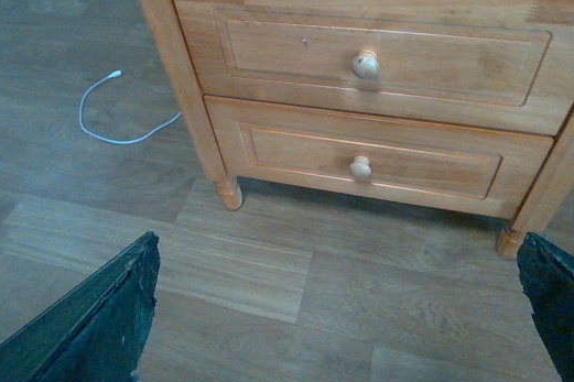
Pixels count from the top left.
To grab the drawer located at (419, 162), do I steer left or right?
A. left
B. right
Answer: B. right
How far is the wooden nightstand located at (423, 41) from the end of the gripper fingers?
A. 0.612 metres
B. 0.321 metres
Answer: B. 0.321 metres
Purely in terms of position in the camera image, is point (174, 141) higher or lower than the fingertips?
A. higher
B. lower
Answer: A. higher
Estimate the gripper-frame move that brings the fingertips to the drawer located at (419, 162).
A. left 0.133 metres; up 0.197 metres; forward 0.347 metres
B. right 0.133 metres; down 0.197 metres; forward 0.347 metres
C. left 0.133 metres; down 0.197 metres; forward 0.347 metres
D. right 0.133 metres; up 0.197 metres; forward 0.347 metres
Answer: B. right 0.133 metres; down 0.197 metres; forward 0.347 metres
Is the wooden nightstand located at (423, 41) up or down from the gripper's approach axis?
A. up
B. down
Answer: B. down
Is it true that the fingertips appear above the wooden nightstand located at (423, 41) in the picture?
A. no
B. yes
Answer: A. no
